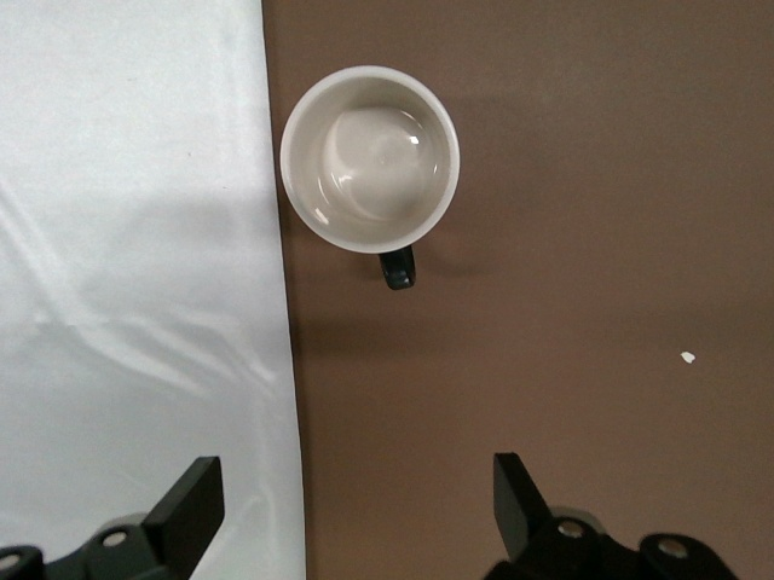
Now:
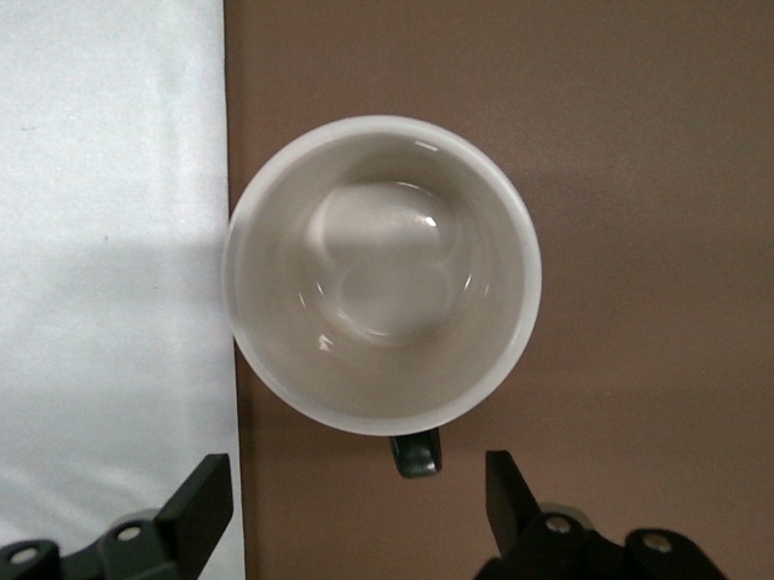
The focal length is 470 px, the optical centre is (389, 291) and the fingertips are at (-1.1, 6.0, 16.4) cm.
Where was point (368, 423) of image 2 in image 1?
[367, 246]
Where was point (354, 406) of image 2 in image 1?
[361, 243]
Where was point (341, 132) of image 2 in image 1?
[343, 76]
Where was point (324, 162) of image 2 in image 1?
[334, 96]
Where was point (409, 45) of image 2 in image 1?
[389, 7]
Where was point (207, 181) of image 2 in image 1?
[257, 111]
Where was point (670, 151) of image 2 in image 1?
[572, 76]
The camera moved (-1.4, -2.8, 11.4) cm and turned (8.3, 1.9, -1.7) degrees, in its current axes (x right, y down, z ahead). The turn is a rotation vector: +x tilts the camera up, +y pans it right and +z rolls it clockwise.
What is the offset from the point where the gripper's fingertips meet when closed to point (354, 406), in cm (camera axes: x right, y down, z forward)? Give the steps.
Same point in image 1: (361, 243)
Lens distortion: small
With the camera's turn undone = (361, 243) rotated by (-8.3, -1.9, 1.7) degrees = (346, 310)
Shift in y = 310 − 406 = -96 px
Pixels from centre = 310 − 291 = 19 px
Depth = (focal length × move down − pixels from centre × move ahead) ÷ shift = (470 × (-2.8) − 19 × 11.4) ÷ (-96) = (-1316 − 216.6) ÷ (-96) = -1532.6 ÷ (-96) = 16.0 cm
Right of the camera = (x − centre x) × depth ÷ focal length = (354 − 389) × 16.0 ÷ 470 = -1.2 cm
Down from the camera = (y − centre y) × depth ÷ focal length = (406 − 291) × 16.0 ÷ 470 = 3.9 cm
From the fingertips = (right, down, depth) − fingertips = (-1.2, 3.9, 16.0) − (-1.1, 6.0, 16.4) = (-0.1, -2.1, -0.4) cm
Between the fingers? no
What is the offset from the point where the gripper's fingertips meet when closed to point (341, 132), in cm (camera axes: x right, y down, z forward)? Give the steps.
Same point in image 1: (343, 76)
Lens distortion: small, but the shift is too small to rely on once the turn is undone
Estimated depth ≈ 14.6 cm
Right of the camera = (x − centre x) × depth ÷ focal length = (341 − 389) × 14.6 ÷ 470 = -1.5 cm
Down from the camera = (y − centre y) × depth ÷ focal length = (132 − 291) × 14.6 ÷ 470 = -4.9 cm
From the fingertips = (right, down, depth) − fingertips = (-1.5, -4.9, 14.6) − (-1.1, 6.0, 16.4) = (-0.4, -10.9, -1.8) cm
Between the fingers? no
